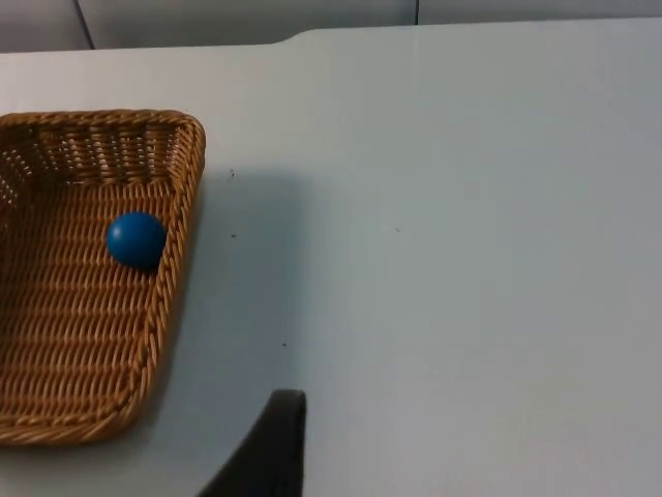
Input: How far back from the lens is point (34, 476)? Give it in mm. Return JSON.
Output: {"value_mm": 401}
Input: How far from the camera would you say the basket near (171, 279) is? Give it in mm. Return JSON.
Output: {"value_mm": 435}
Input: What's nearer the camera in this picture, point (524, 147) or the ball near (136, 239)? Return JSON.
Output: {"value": "ball near (136, 239)"}
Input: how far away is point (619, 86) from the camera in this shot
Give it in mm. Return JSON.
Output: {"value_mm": 667}
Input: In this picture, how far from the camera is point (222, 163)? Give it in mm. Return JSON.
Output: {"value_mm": 599}
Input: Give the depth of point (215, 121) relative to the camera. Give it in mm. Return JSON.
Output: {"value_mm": 641}
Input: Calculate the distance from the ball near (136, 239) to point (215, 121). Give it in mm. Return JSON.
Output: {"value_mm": 210}
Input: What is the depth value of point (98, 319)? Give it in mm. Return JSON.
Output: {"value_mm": 477}
